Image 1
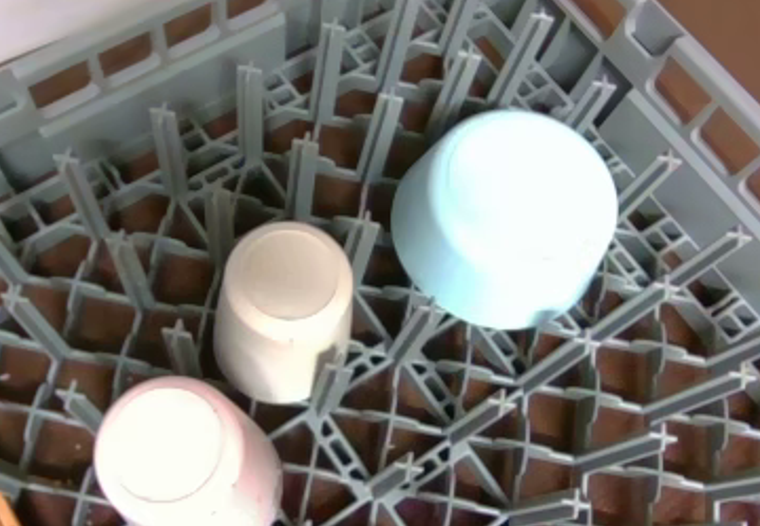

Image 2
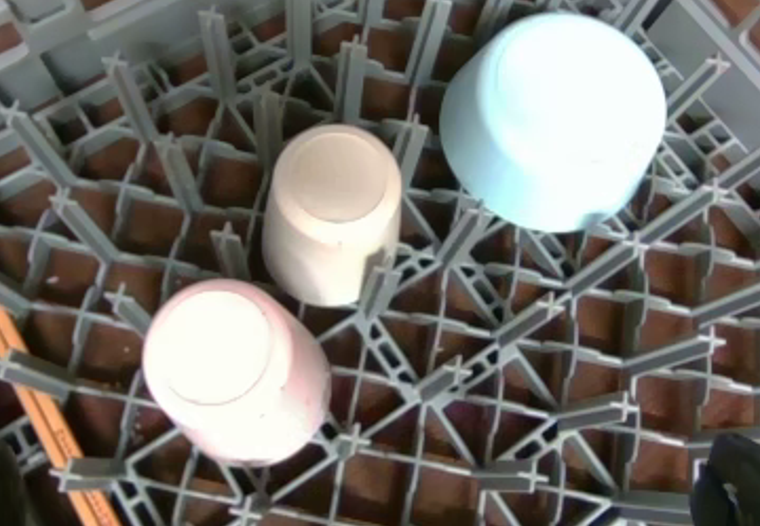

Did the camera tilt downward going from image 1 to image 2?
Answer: yes
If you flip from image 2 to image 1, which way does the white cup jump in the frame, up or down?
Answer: down
